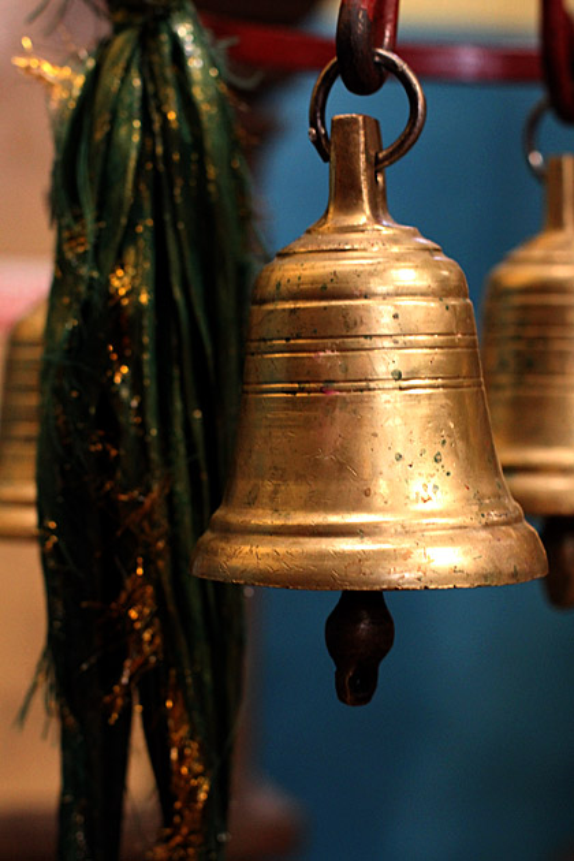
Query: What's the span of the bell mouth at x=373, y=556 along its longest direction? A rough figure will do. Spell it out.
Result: eight centimetres
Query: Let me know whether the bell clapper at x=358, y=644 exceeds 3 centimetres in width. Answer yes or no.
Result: no
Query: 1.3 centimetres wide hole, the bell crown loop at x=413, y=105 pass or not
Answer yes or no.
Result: no
